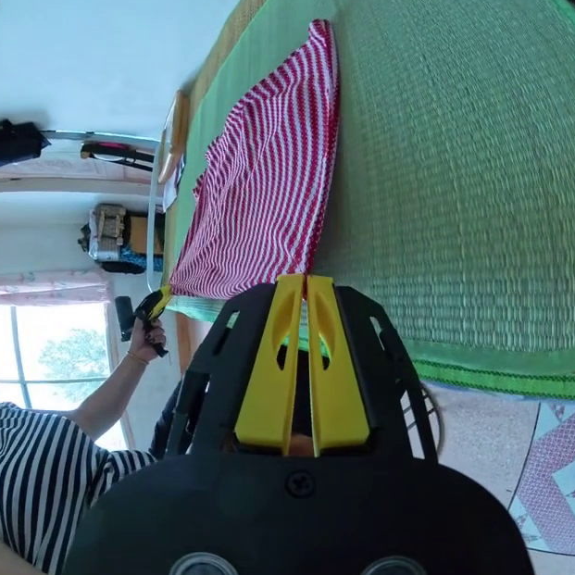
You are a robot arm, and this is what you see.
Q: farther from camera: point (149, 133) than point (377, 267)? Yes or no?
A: Yes.
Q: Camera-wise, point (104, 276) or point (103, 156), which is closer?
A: Point (103, 156).
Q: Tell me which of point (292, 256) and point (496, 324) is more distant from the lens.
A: Point (292, 256).
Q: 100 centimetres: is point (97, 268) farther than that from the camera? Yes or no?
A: Yes.
